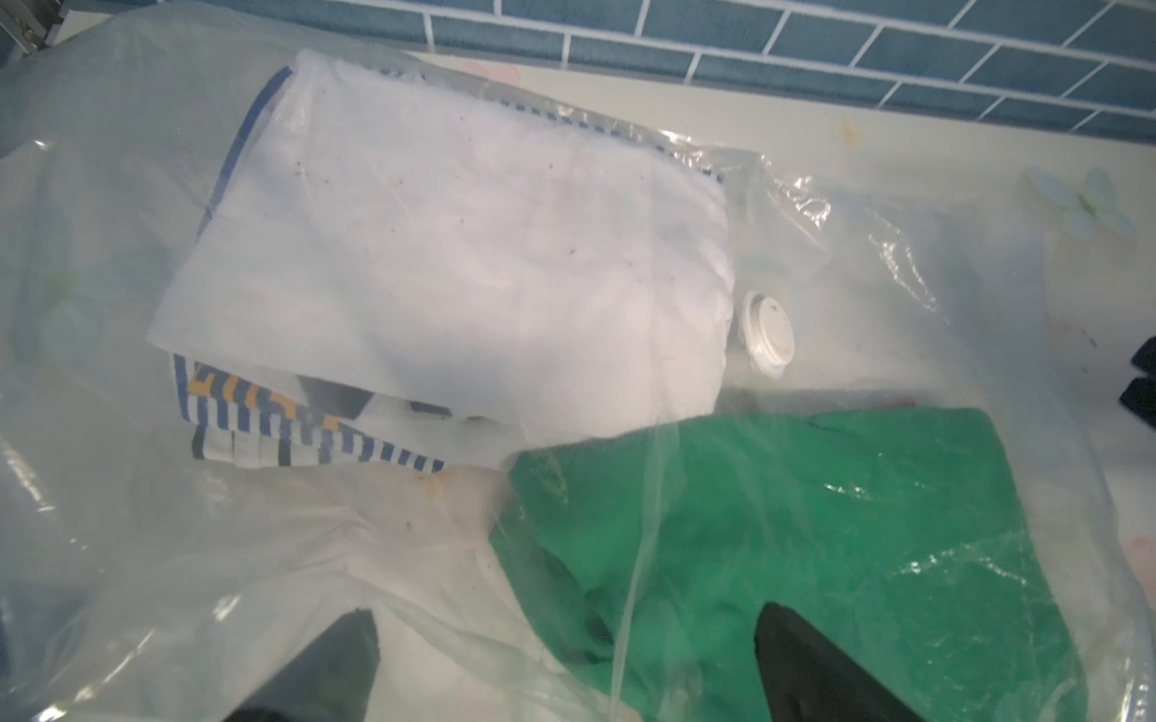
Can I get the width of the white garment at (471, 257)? 5.9in
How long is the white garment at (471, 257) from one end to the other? 9.9in
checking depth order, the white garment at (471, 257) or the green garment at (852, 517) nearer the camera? the white garment
